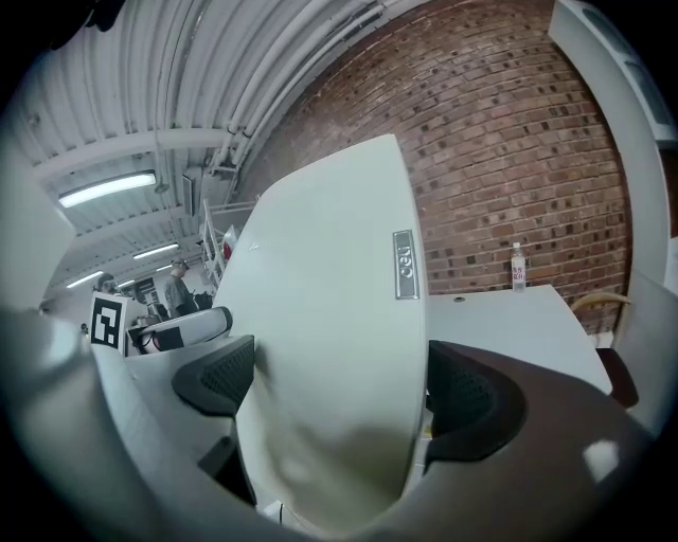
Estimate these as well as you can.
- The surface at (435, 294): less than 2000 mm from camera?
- Yes
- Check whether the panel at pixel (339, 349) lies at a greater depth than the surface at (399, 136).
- No
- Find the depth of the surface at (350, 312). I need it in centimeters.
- Somewhere near 7.9 cm.
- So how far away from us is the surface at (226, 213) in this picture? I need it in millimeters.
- Looks like 1427 mm.
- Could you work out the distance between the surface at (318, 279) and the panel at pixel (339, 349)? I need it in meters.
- My estimate is 0.042 m.
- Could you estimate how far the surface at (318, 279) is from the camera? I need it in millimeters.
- 96 mm.
